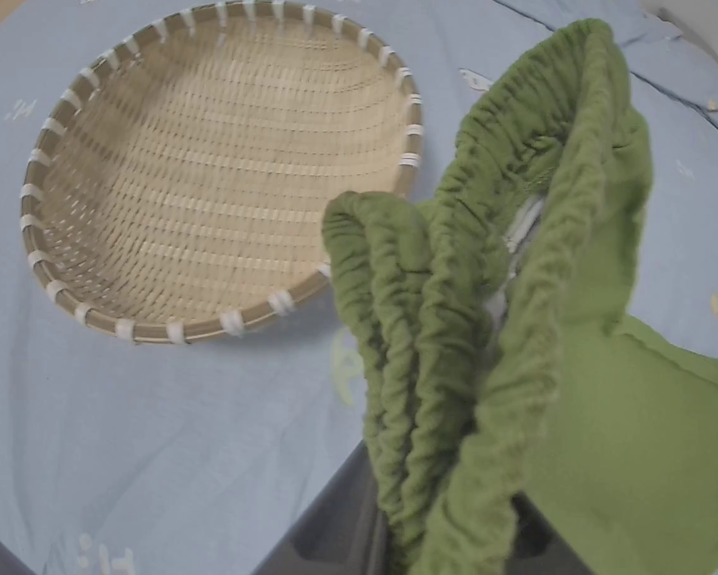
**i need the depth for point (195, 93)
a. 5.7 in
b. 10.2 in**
b

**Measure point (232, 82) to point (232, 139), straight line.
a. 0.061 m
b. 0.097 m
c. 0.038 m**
a

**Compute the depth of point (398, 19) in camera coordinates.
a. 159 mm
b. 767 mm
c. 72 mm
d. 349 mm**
d

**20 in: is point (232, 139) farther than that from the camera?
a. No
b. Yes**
a

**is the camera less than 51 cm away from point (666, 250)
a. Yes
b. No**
a

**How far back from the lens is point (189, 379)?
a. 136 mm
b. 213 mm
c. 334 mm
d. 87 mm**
b

